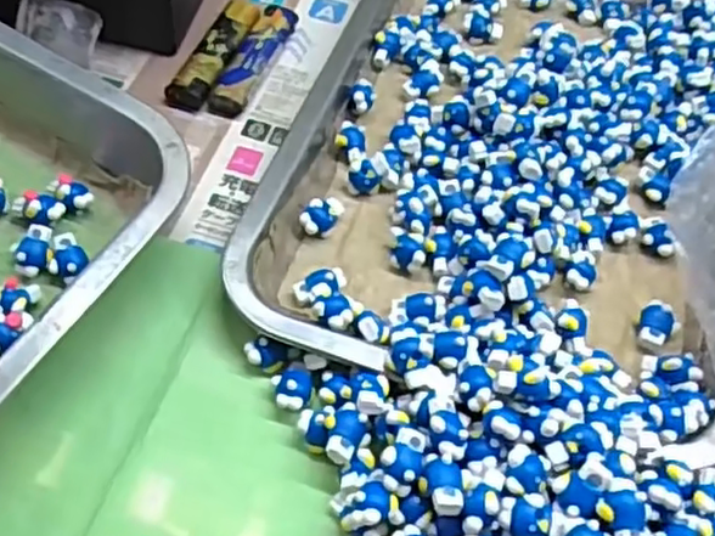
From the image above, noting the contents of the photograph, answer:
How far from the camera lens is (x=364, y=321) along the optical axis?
12.59 inches

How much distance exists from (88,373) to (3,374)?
0.159ft

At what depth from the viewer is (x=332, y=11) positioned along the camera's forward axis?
1.535 ft

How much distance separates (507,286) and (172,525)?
6.20 inches

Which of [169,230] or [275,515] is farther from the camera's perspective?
[169,230]

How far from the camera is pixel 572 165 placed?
15.04 inches

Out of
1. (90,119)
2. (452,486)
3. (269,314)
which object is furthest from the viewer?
(90,119)

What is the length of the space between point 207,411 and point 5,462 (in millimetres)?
76

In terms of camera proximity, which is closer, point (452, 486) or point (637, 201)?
point (452, 486)

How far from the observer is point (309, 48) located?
0.448 metres

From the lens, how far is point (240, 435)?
304 millimetres

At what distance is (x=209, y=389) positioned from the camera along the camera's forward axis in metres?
0.314

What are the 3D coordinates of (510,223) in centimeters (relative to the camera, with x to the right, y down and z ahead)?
(6.5, -1.9, 35.7)

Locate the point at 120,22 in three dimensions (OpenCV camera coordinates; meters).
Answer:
(-0.125, -0.130, 0.423)

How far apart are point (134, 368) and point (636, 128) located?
27.0cm

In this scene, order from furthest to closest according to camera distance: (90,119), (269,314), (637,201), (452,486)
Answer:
(637,201) > (90,119) > (269,314) > (452,486)

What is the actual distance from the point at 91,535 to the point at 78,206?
0.144 meters

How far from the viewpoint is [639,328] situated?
0.354m

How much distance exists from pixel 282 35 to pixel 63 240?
17.5 centimetres

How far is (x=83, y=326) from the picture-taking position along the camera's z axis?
12.66 inches

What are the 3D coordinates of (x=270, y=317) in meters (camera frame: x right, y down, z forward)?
(-0.034, 0.019, 0.314)

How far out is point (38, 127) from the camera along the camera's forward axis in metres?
0.362

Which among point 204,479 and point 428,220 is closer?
point 204,479
